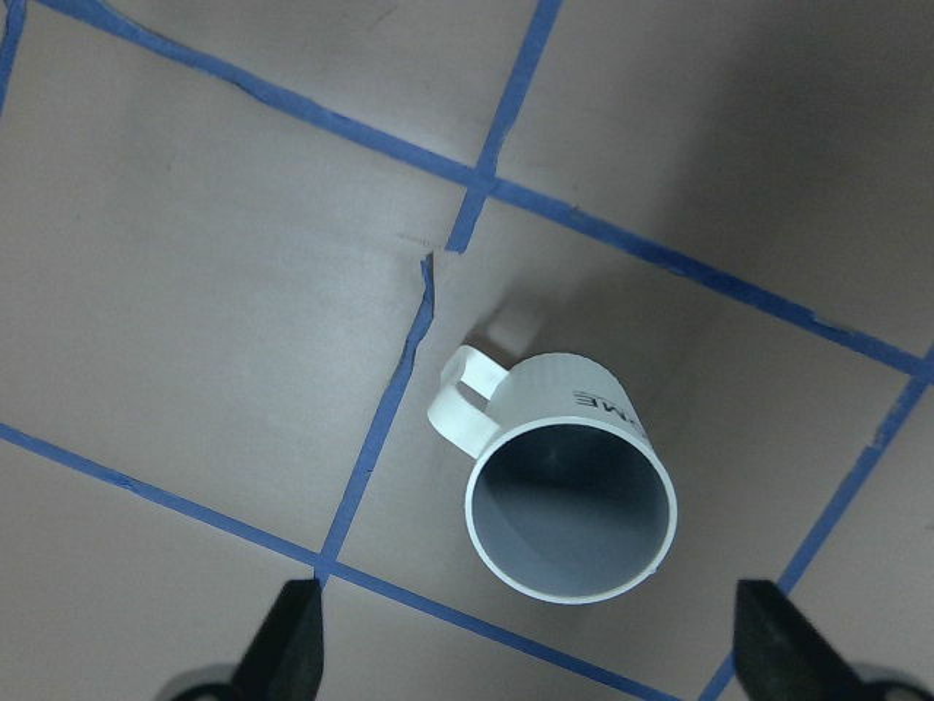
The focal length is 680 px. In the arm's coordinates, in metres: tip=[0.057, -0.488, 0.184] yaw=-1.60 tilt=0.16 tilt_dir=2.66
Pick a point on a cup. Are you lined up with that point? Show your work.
Cup: at (569, 503)
Going straight down, the gripper lands at: (522, 424)
Gap right in the image ≈ 0.024 m
Gap up in the image ≈ -0.067 m
Image right, in the arm's axes = (cos(yaw), sin(yaw)) = (cos(-1.60), sin(-1.60)) = (-0.029, -1.000)
Image up, in the arm's axes = (-sin(yaw), cos(yaw)) = (1.000, -0.029)
Move = gap right × image right + gap up × image up = 0.024 × (-0.029, -1.000) + (-0.067) × (1.000, -0.029) = (-0.068, -0.022) m
Target = tip + move = (0.057, -0.488) + (-0.068, -0.022) = (-0.011, -0.510) m
Distance to move = √((-0.068)² + (-0.022)²) = 0.071 m
Lined up (within 0.02 m)? 0.071 ≥ 0.02, so no
